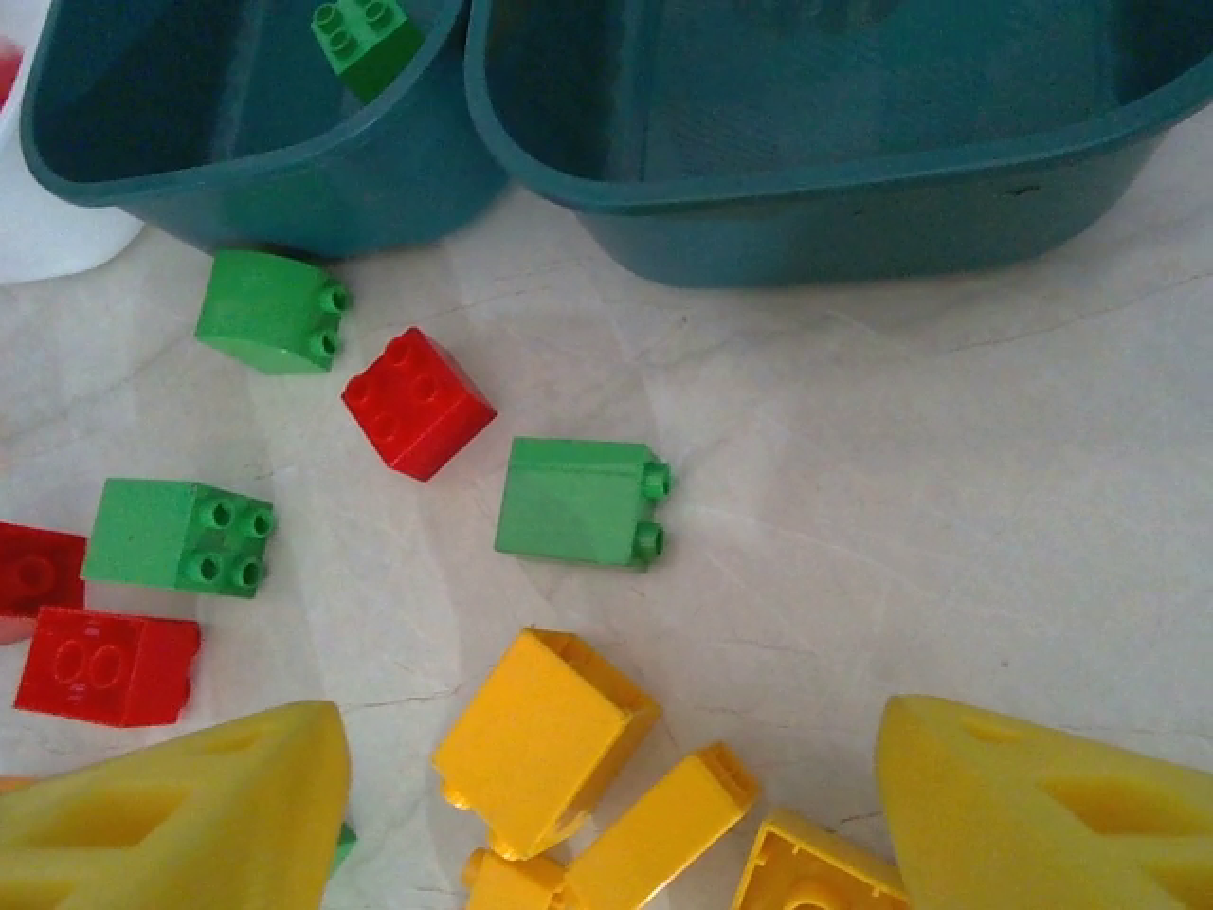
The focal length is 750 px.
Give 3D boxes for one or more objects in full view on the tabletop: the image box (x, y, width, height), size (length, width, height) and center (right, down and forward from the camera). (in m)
- yellow toy block: [434, 629, 226, 230]; [0.043, 0.034, 0.032]; [-0.011, 0.068, 0.177] m
- red toy block: [343, 328, 154, 154]; [0.032, 0.032, 0.024]; [-0.054, -0.014, 0.220] m

